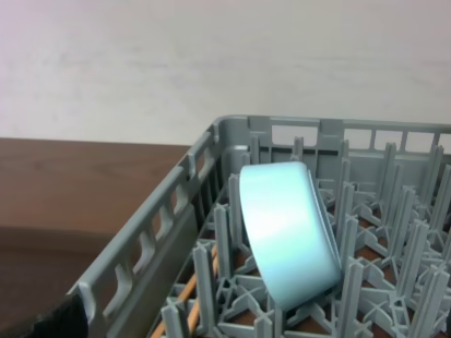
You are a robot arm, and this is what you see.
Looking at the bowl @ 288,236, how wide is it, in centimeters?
5.7
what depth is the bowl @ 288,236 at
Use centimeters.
23.0
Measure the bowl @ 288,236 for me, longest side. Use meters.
0.104
